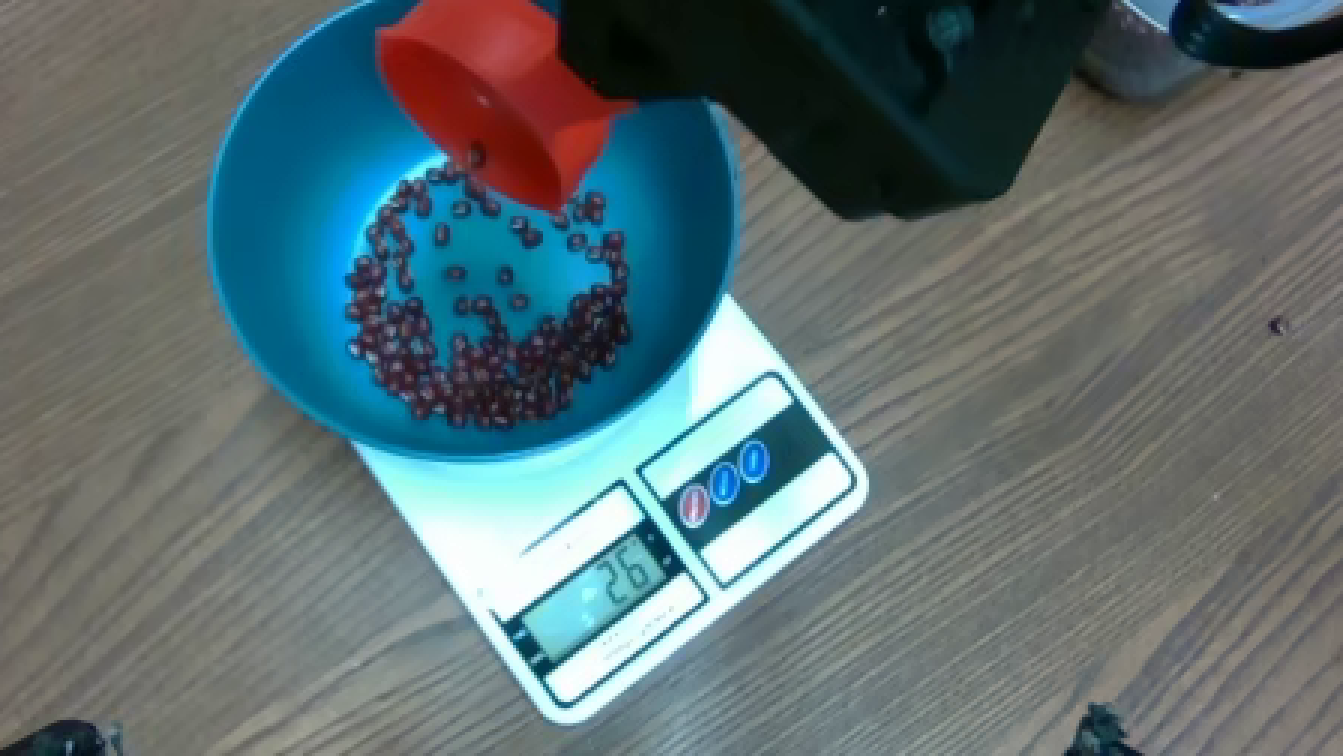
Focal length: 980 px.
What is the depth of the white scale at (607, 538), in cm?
37.1
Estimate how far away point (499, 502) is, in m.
0.362
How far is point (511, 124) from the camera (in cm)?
24.4
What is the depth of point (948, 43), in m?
0.102
